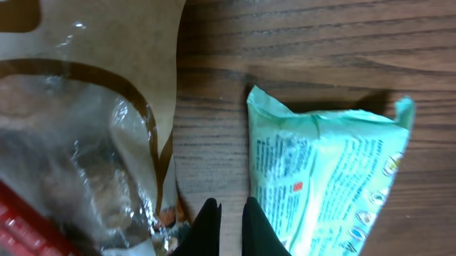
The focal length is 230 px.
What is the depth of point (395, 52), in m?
0.111
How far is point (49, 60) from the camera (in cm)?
7.4
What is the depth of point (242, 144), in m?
0.129
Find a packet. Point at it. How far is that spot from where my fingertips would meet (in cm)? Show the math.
Where the fingertips would meet: pixel (226, 210), depth ≈ 9.5 cm
Packet: pixel (326, 153), depth ≈ 10.3 cm
Ahead = object depth - fingertip depth = 10.3 - 9.5 = 0.8 cm
Right of the fingertips ≈ 4.5 cm
Down from the fingertips ≈ -2.2 cm
Distance = sqrt(ahead^2 + right^2 + down^2) = sqrt(0.8^2 + 4.5^2 + (-2.2)^2) = 5.1 cm
